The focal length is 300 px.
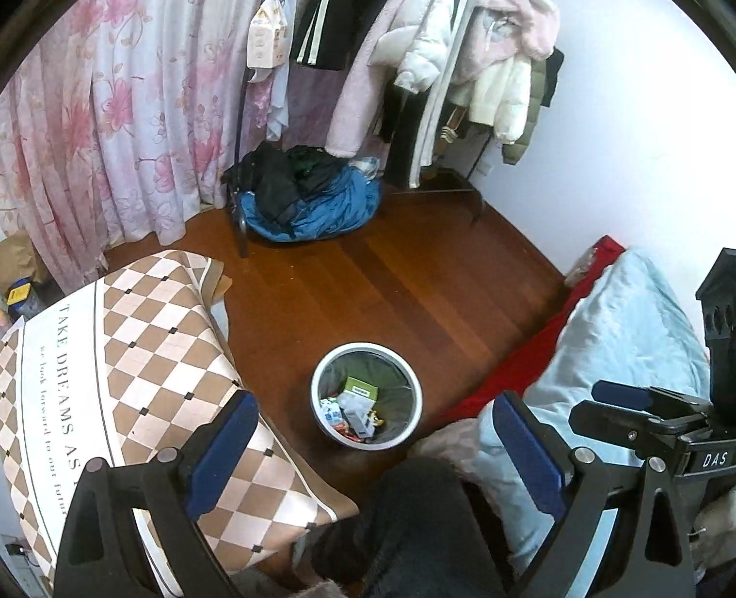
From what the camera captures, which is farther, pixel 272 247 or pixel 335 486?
pixel 272 247

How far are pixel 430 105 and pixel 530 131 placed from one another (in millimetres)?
520

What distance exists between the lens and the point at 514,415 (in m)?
0.090

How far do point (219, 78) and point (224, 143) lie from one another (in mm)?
276

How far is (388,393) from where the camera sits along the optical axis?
726 millimetres

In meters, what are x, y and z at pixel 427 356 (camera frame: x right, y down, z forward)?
(0.207, 0.200, 1.015)

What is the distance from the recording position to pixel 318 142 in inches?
52.35

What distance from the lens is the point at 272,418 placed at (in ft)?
2.479

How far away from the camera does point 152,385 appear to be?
344mm

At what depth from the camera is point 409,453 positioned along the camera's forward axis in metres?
0.612

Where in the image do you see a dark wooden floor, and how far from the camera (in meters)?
(410, 279), 1.218 meters

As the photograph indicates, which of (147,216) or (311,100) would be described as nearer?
(147,216)

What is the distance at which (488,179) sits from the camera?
5.475ft

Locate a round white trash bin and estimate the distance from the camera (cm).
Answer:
[367, 402], 71.2 cm

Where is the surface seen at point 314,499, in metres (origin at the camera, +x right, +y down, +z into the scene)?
(-0.074, 0.269, 0.332)

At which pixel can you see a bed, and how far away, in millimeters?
(629, 347), 482 millimeters

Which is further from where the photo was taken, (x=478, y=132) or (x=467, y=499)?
(x=478, y=132)

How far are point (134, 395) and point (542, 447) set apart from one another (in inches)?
18.94

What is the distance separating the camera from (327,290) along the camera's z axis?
1.077m

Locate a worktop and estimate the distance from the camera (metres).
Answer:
(129, 366), 0.345 metres

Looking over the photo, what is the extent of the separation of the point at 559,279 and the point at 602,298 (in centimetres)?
101.1

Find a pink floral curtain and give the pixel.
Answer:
(105, 124)

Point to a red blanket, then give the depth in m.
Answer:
(532, 361), 0.716 m
